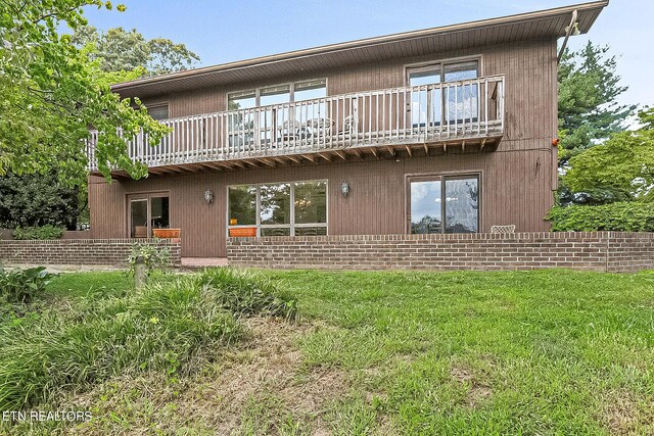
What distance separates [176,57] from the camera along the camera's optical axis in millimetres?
28812

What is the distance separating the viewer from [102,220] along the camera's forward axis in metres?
11.6

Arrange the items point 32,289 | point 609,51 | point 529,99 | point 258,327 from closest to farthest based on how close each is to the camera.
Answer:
point 258,327, point 32,289, point 529,99, point 609,51

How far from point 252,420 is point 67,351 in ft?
5.15

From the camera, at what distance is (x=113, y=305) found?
3332 millimetres

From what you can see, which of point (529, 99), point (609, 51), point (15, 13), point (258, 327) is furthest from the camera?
point (609, 51)

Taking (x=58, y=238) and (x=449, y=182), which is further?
(x=58, y=238)

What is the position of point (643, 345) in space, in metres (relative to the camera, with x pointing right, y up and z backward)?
(2.19, -0.89, -2.56)

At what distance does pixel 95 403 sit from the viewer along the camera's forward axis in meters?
2.41

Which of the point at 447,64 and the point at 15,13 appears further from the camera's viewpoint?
the point at 447,64

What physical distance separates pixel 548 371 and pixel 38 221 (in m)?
15.3

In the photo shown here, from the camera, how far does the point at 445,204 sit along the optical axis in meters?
8.70

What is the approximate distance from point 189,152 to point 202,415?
849cm

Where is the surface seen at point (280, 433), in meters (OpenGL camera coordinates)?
(-0.26, -1.20, -2.06)

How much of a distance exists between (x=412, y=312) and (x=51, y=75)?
512 centimetres

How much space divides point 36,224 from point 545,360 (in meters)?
15.0

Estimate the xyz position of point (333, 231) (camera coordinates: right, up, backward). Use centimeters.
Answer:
(17, -34, -936)

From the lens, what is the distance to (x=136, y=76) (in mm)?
17438

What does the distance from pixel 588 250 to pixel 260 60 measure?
8.08m

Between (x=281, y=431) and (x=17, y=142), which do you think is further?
(x=17, y=142)

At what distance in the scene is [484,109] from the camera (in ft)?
26.2

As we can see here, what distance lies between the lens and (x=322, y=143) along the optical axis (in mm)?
8586

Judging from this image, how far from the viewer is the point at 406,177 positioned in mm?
8891
